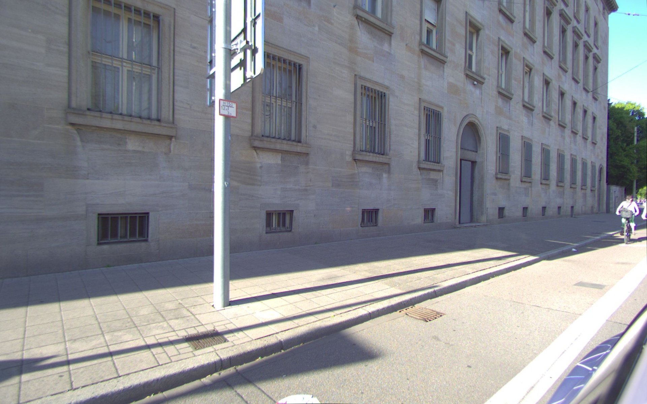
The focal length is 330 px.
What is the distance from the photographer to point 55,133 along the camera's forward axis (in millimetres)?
5361

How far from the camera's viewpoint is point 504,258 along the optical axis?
782cm

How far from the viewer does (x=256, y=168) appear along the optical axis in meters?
7.73

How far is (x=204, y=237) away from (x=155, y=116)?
98.7 inches

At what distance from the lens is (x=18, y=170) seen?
200 inches

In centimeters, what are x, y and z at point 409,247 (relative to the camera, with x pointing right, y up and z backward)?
(235, -124, -867)

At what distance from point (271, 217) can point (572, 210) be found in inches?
1021

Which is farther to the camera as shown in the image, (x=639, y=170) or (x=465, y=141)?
(x=639, y=170)

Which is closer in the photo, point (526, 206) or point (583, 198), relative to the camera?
point (526, 206)

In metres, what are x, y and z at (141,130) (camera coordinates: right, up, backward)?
(-3.25, 1.19, -6.13)

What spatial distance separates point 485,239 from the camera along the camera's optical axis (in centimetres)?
1069

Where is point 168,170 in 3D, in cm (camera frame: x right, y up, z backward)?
(-292, 51, -648)

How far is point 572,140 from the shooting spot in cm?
2446

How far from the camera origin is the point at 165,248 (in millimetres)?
6445

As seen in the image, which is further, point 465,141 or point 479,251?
point 465,141

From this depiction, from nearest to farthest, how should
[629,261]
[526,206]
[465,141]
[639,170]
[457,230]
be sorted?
[629,261] → [457,230] → [465,141] → [526,206] → [639,170]

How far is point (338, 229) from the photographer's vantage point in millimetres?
9425

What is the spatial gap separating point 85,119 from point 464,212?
13.9 metres

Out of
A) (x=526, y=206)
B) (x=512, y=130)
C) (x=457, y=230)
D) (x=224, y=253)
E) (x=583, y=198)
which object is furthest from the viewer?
(x=583, y=198)

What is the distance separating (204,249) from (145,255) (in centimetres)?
111

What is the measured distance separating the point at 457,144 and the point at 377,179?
17.1 feet

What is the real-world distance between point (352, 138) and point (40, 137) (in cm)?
702

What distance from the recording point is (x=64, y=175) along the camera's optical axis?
17.9 ft
